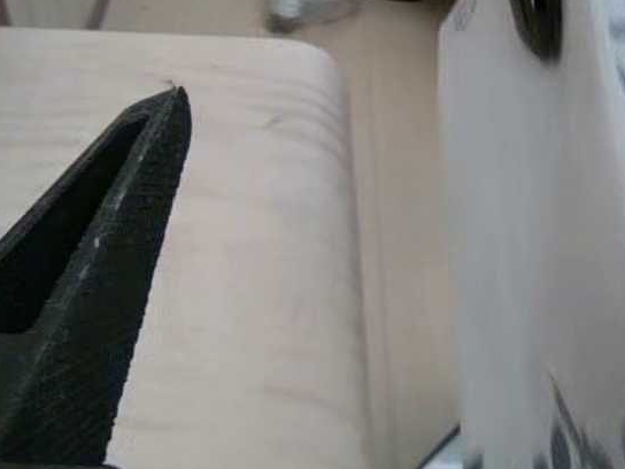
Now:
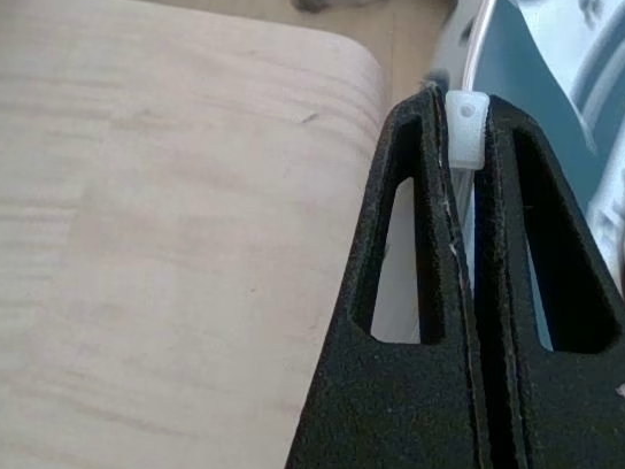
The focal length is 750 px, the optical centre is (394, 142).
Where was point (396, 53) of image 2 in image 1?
[372, 60]
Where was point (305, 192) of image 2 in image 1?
[273, 191]
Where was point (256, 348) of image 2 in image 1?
[239, 342]
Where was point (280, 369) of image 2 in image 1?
[264, 358]
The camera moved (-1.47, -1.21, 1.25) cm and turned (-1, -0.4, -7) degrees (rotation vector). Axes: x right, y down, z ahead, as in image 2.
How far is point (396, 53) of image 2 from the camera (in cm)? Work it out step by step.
Same point in image 1: (372, 60)
Lens distortion: small
Corrected for the turn = (372, 60) rotated by (1, 0.4, 7) degrees = (388, 45)
Shift in x = 388 - 396 = -8 px, too small to triangulate
Estimated depth ~ 148.4 cm
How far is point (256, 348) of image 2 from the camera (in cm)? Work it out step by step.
Same point in image 1: (239, 342)
Lens distortion: small
Corrected for the turn = (239, 342) rotated by (1, 0.4, 7) degrees = (223, 308)
Shift in y = 308 - 348 = -40 px
Pixels from centre = 308 - 142 = 166 px
Depth = (focal length * move down - pixels from centre * move ahead) / shift = (750 * (-1.21) - 166 * 1.25) / (-40) = (-907.5 - 207.5) / (-40) = -1115 / (-40) = 27.9 cm
